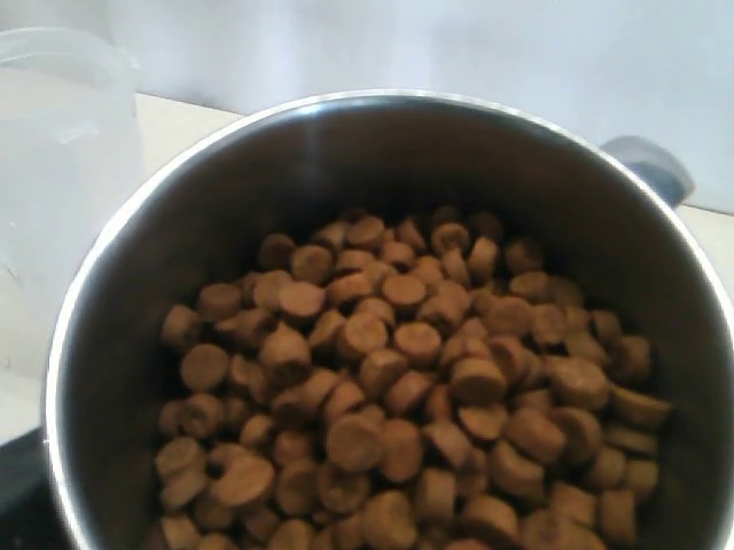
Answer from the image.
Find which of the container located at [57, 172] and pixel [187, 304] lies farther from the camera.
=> The container located at [57, 172]
